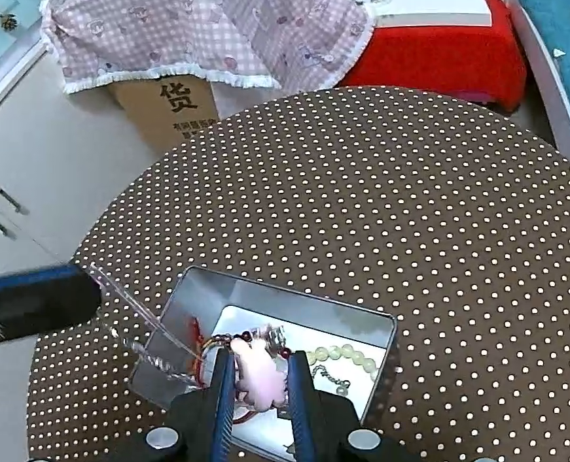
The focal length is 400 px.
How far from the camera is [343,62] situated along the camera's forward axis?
1203 millimetres

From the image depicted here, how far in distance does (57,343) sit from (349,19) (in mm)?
1187

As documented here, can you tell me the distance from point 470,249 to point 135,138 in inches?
46.70

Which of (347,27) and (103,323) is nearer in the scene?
(103,323)

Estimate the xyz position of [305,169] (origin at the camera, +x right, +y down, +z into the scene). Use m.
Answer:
(0.019, -0.058, 0.380)

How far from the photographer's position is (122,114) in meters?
1.168

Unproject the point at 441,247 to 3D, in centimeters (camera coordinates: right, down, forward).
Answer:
(12.0, 1.1, 29.3)

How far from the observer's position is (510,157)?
1.047 ft

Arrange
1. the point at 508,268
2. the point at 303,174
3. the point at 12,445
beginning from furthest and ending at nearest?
the point at 12,445 > the point at 303,174 > the point at 508,268

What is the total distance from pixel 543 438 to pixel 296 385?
0.680ft

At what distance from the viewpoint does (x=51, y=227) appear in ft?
3.115

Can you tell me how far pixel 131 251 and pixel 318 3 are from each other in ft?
3.513

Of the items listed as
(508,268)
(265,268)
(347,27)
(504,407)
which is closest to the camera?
(504,407)

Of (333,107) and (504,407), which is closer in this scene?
(504,407)

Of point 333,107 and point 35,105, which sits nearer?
point 333,107

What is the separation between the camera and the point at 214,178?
41.1 cm

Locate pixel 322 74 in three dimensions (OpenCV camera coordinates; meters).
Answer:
(0.125, -0.507, 1.240)

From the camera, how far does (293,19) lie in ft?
3.719

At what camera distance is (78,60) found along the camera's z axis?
36.73 inches

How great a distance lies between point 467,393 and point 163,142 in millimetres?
1209

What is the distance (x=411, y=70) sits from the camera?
118.9 centimetres

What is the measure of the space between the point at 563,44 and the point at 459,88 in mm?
432

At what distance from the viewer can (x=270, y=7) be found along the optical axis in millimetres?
1060
